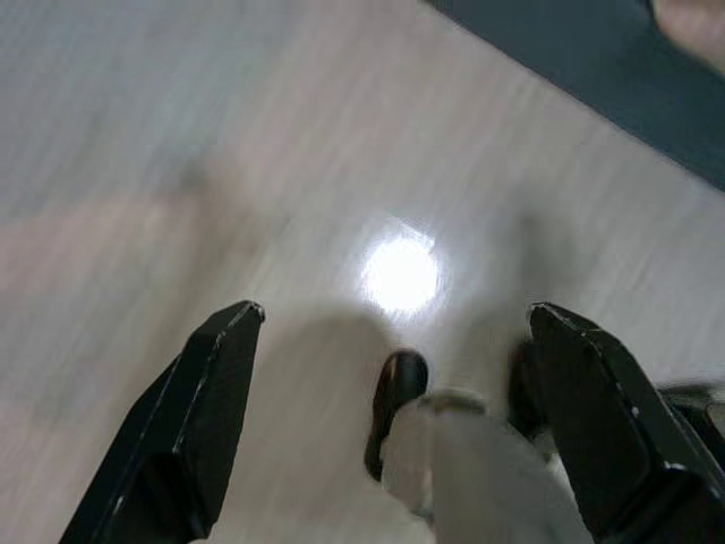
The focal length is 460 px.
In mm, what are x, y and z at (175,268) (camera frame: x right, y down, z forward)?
(-248, -2, 606)

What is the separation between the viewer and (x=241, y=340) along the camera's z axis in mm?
97

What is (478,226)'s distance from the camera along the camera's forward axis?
25.52 inches

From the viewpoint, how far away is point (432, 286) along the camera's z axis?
0.639 m

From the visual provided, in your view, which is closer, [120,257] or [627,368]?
[627,368]

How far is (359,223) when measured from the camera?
62.6 cm

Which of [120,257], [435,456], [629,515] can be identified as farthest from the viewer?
[120,257]

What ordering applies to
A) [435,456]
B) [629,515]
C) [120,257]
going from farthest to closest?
[120,257]
[435,456]
[629,515]

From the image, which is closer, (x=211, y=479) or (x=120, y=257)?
(x=211, y=479)

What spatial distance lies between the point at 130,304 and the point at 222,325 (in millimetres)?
584

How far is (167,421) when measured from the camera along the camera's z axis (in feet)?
0.231

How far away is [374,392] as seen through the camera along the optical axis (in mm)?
628

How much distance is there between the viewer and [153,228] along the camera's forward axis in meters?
0.605

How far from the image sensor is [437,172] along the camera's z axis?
2.096ft

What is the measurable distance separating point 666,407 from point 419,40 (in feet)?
2.148

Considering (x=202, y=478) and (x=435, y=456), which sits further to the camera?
(x=435, y=456)

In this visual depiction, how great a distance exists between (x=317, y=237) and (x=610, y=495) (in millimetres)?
561

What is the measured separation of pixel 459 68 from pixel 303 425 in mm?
532

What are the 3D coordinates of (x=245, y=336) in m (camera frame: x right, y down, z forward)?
(-0.026, 0.014, 0.100)

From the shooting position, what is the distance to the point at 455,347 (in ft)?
2.110

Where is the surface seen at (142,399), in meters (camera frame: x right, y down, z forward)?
(-0.036, 0.021, 0.074)

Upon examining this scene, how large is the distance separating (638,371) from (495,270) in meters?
0.590

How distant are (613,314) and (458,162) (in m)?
0.322
